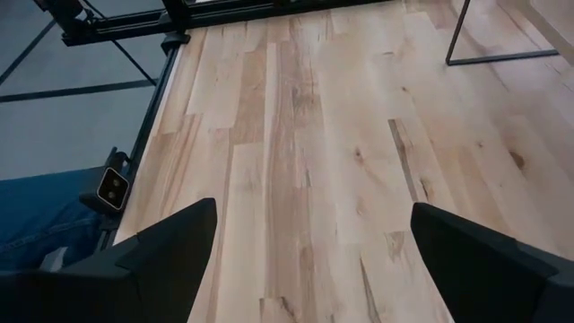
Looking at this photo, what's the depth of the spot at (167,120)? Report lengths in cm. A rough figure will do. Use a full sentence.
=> The distance between the lens and the spot at (167,120) is 47cm.
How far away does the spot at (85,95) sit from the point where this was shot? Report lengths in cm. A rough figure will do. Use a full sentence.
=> The range from the camera to the spot at (85,95) is 188cm.
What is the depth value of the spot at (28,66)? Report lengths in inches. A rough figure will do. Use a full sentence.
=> The spot at (28,66) lies at roughly 87in from the camera.
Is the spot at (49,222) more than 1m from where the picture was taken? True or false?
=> False
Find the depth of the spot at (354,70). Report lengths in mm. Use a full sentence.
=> Seen from the camera, the spot at (354,70) lies at a depth of 484mm.
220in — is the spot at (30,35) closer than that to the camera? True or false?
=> True
